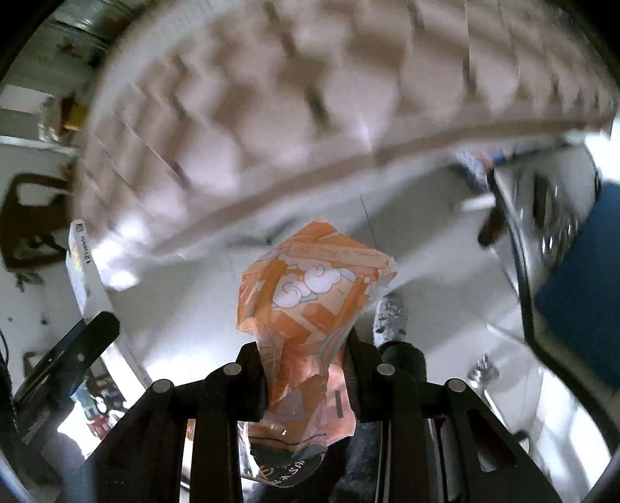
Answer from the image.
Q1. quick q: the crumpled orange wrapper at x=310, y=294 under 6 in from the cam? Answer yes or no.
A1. yes

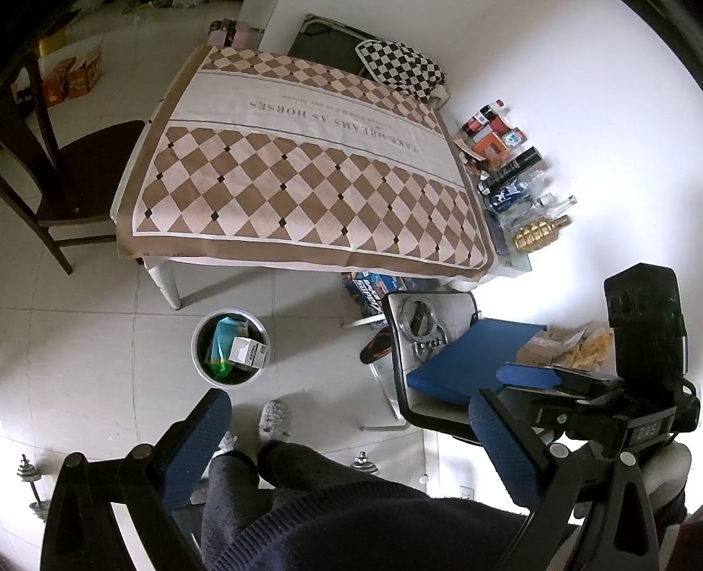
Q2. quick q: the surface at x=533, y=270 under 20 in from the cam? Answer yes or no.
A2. no

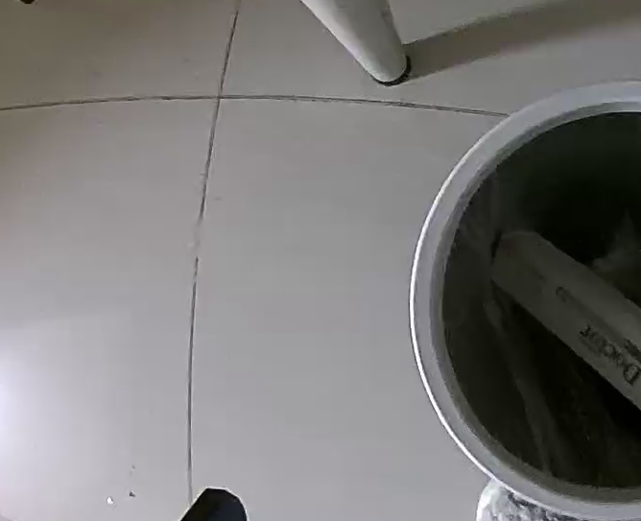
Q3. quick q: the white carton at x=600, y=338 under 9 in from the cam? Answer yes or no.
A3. no

